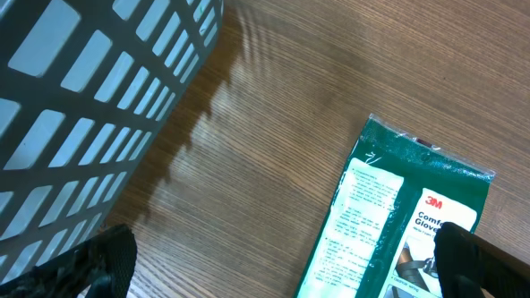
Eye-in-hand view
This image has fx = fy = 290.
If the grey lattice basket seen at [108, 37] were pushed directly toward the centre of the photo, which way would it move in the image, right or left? right
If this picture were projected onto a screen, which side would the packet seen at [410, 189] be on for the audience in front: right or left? right
